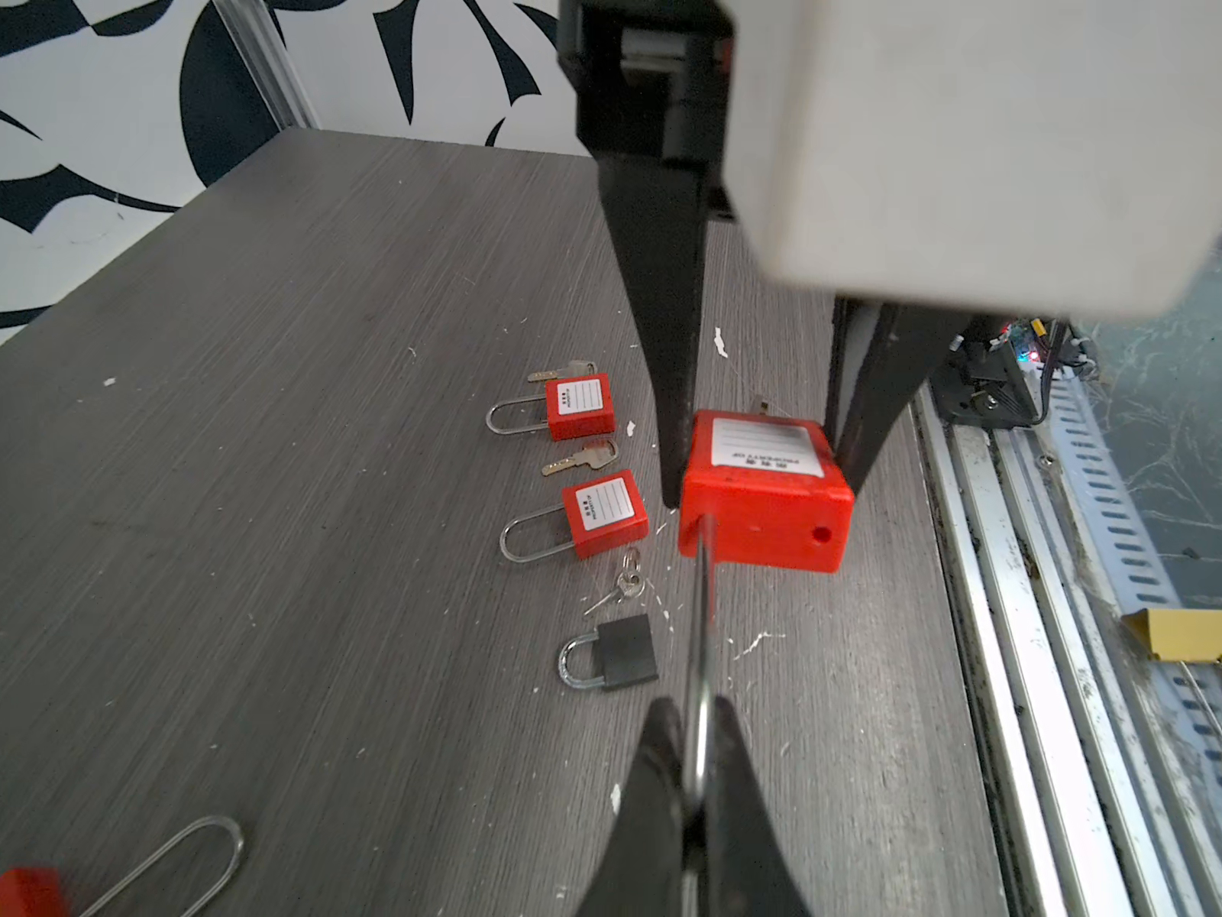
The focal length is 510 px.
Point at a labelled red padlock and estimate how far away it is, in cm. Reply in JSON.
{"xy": [761, 479], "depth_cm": 11.7}
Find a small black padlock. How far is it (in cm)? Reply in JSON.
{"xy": [624, 638], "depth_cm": 27.4}
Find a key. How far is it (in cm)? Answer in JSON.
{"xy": [578, 367], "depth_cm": 40.6}
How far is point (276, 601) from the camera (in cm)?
29.0
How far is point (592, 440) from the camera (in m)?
0.364
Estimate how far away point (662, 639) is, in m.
0.286
